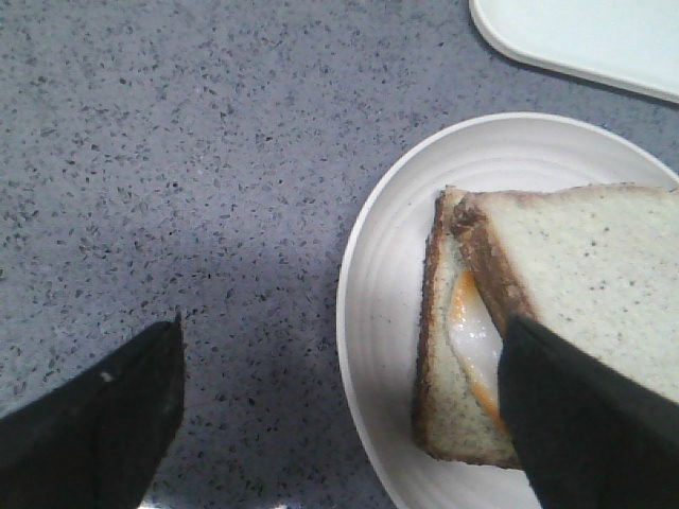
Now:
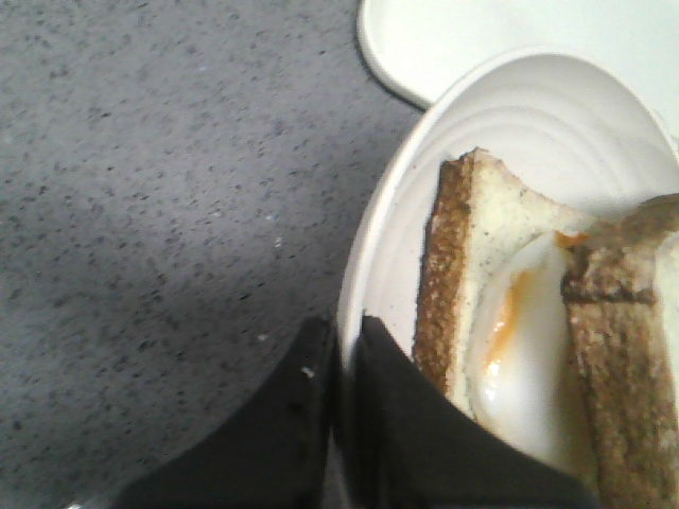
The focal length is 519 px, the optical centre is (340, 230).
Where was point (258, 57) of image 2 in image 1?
[383, 63]
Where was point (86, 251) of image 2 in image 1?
[274, 254]
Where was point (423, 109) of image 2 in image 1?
[554, 73]
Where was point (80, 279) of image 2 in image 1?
[273, 278]
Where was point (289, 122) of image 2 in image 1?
[423, 113]
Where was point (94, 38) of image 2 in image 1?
[249, 79]
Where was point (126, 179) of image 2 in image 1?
[294, 189]
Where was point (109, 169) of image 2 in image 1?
[279, 183]
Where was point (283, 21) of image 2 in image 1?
[400, 26]
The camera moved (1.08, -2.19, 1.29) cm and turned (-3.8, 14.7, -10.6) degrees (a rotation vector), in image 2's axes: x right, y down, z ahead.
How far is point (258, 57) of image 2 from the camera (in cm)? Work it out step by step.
Match in image 1: (383, 63)
Lens distortion: small
Without the rotation = (383, 63) rotated by (3.8, -14.7, 10.6) degrees = (283, 22)
Parallax in y = 22 - 57 = -35 px
Pixels from centre = 22 - 230 = -208 px
Depth = (focal length · move down - pixels from centre · move ahead) / parallax = (519 · (-2.19) - (-208) · 1.29) / (-35) = (-1136.61 - (-268.32)) / (-35) = -868.29 / (-35) = 24.8 cm
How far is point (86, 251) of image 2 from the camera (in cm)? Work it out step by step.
Match in image 1: (274, 254)
Lens distortion: small
Without the rotation = (274, 254) rotated by (3.8, -14.7, 10.6) degrees = (131, 194)
Parallax in y = 194 - 251 = -57 px
Pixels from centre = 194 - 230 = -36 px
Depth = (focal length · move down - pixels from centre · move ahead) / parallax = (519 · (-2.19) - (-36) · 1.29) / (-57) = (-1136.61 - (-46.44)) / (-57) = -1090.17 / (-57) = 19.1 cm
